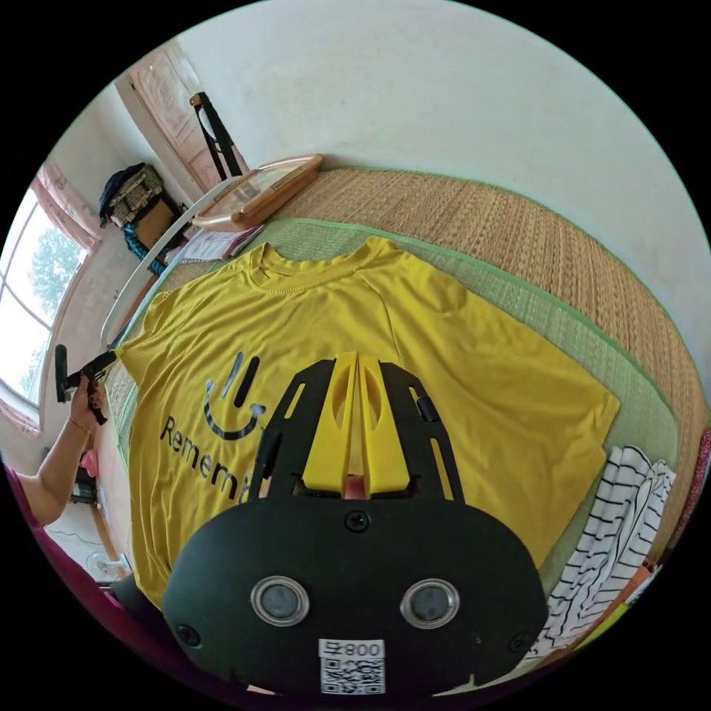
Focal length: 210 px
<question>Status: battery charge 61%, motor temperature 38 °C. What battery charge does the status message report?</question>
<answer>61%</answer>
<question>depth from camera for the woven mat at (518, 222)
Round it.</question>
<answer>Approx. 0.25 m.</answer>
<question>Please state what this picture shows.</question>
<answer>The picture shows a wide-angle view of a gripper positioned over a garment spread out on a mat in a room.</answer>
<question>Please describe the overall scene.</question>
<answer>A fisheye view shows a yellow T-shirt with dark printing laid out on woven matting beside a pale wall, with a striped cloth to the right. A black device with yellow jaws occupies the foreground, and a person's hand on the left holds another dark device. A window with pink curtains and a wooden door are visible on the left side of the room.</answer>
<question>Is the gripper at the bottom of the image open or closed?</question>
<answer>Closed, or nearly so</answer>
